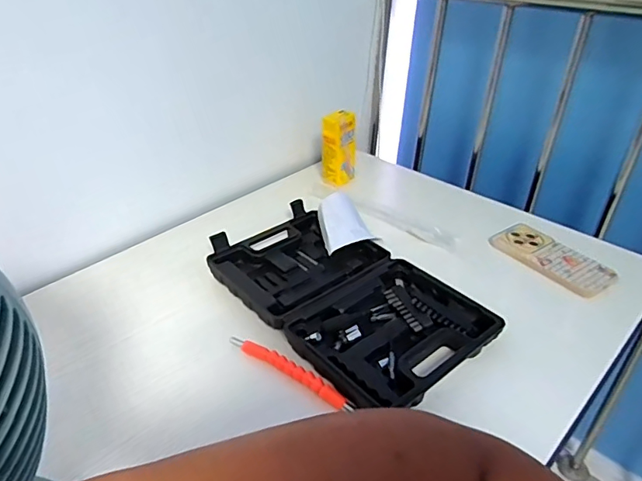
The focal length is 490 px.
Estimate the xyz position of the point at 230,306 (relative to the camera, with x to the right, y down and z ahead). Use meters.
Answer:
(-0.121, 0.087, 0.650)

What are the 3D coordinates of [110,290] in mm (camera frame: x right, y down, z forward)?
(-301, 72, 681)

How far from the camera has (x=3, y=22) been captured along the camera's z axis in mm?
779

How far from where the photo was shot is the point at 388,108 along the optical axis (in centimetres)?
123.5

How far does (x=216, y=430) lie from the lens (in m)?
0.51

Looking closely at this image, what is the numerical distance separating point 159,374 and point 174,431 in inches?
2.94

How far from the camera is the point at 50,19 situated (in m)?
0.81

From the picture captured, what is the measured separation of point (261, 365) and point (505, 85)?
750mm

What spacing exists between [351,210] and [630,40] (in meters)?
0.51

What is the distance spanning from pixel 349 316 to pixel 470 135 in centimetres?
64.4

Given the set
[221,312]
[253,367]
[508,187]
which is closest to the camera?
[253,367]

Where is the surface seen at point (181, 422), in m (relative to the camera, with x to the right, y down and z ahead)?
(-0.147, 0.190, 0.511)

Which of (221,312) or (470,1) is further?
(470,1)

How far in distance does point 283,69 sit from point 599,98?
574 mm

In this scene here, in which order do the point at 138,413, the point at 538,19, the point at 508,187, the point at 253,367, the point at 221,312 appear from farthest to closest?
the point at 508,187 → the point at 538,19 → the point at 221,312 → the point at 253,367 → the point at 138,413

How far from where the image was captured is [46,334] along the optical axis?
60.1 centimetres

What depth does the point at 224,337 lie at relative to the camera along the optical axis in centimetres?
59.5

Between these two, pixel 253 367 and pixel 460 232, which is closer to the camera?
pixel 253 367

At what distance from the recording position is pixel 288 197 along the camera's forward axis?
0.94 m

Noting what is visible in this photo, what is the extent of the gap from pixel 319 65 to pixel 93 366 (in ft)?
2.43

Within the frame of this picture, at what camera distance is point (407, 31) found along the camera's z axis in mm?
1099

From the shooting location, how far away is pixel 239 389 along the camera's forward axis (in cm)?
54.5

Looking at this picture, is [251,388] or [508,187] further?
[508,187]
